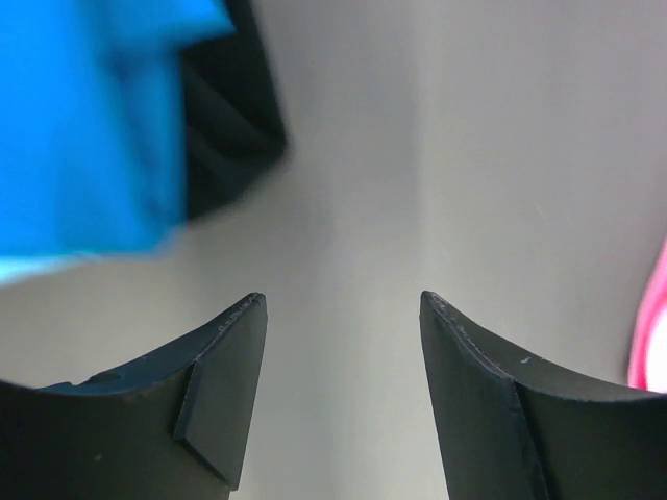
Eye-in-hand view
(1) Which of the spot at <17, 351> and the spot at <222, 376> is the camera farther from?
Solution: the spot at <17, 351>
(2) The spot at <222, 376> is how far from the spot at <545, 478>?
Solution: about 7.0 cm
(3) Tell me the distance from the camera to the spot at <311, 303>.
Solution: about 21.6 cm
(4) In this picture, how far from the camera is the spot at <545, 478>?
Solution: about 6.1 cm
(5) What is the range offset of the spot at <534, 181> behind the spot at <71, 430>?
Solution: about 15.2 cm
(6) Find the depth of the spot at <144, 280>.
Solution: about 20.9 cm
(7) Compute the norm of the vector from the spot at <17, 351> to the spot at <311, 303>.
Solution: about 16.2 cm
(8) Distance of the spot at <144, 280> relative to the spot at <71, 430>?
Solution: about 17.3 cm
